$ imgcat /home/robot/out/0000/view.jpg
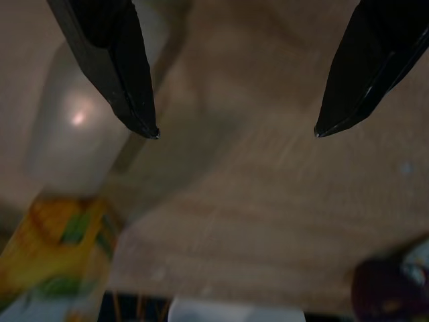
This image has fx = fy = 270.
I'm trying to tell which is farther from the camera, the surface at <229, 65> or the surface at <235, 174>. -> the surface at <235, 174>
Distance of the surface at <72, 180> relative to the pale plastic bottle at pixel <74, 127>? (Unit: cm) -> 4.4 cm
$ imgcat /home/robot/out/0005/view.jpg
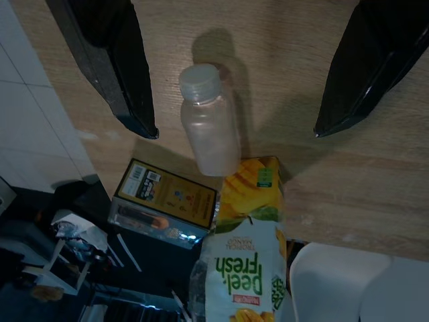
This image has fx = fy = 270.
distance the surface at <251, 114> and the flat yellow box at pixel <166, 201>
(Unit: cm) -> 17.8 cm
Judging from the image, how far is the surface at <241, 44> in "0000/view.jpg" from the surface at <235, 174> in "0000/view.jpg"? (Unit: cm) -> 11.3 cm
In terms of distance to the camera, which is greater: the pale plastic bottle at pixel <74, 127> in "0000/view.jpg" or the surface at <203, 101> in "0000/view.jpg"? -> the surface at <203, 101> in "0000/view.jpg"
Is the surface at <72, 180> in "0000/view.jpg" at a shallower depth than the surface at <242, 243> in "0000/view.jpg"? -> yes
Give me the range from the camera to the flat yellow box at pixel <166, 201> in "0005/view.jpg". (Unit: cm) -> 39.2 cm
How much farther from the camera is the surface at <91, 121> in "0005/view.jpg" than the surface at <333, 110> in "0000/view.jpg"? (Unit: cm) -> 26.3 cm
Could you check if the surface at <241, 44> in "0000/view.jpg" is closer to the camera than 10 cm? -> no
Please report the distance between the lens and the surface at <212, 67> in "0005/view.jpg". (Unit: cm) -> 25.3 cm
